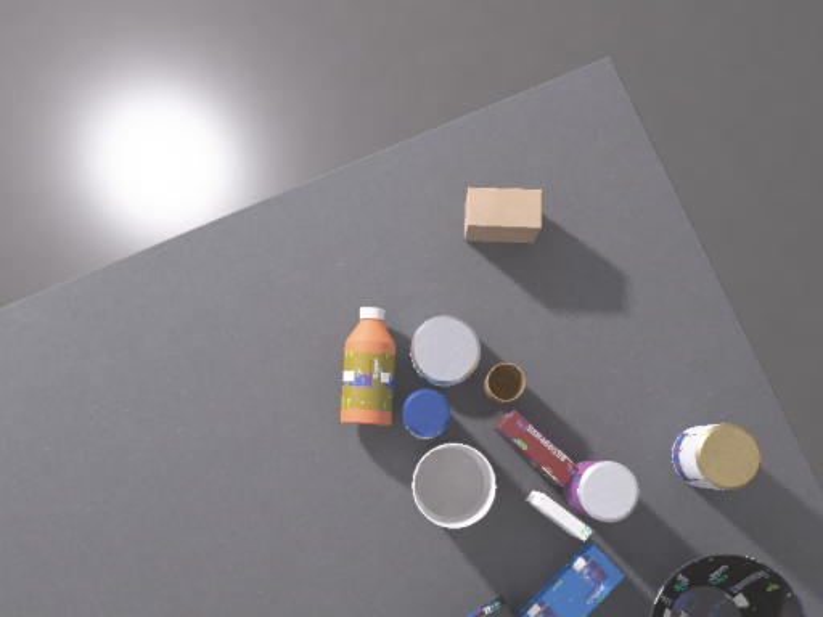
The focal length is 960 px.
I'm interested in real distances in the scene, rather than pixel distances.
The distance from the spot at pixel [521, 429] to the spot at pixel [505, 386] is 89 millimetres.
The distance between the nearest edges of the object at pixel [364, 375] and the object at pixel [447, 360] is 19 millimetres.
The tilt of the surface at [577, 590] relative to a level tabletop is 0°.
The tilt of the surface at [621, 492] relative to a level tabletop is 0°.
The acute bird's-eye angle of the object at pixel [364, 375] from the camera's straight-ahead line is 5°.
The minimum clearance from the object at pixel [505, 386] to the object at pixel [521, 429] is 12 millimetres.
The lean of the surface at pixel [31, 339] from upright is 90°.
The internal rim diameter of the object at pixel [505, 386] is 43 millimetres.
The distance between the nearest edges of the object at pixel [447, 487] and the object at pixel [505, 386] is 68 millimetres.
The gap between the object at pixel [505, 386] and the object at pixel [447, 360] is 17 millimetres.
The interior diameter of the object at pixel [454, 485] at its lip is 87 millimetres.
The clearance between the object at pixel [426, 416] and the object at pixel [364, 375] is 15 millimetres.
